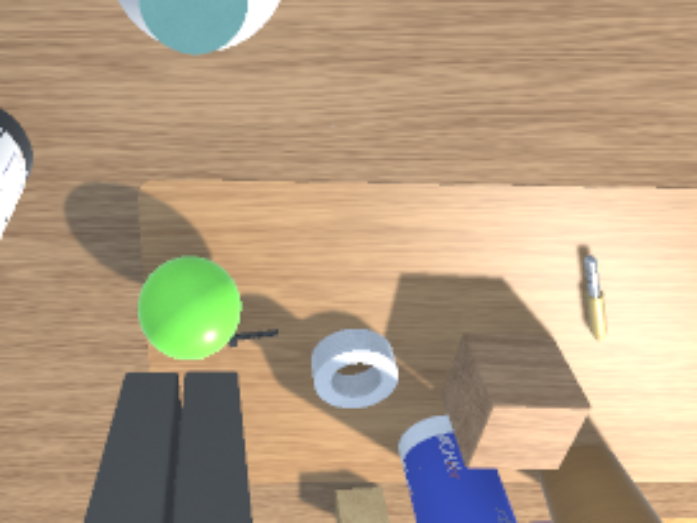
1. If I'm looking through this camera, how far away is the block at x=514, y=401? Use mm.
413 millimeters or so.
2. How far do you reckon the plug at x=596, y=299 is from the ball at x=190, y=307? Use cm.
Looks like 24.6 centimeters.
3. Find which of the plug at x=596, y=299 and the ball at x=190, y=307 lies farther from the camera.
The plug sits farther back.
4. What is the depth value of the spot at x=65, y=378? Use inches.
Looks like 16.9 inches.
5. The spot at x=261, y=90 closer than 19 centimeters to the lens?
no
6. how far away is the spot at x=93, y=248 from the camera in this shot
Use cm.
Roughly 36.9 centimeters.
